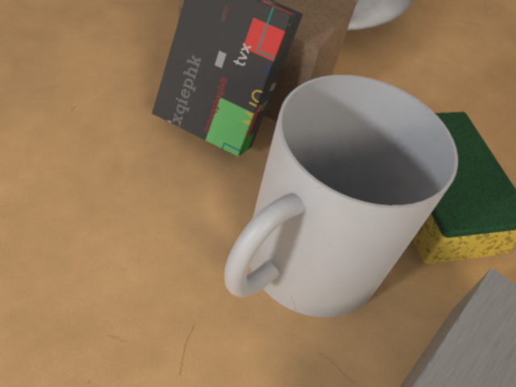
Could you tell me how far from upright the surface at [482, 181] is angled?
90°
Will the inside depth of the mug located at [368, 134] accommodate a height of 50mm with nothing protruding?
Yes
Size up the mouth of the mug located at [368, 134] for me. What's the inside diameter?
79mm
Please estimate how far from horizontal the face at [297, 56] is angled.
90°
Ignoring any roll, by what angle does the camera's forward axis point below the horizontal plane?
50°
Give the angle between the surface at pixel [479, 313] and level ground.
0°
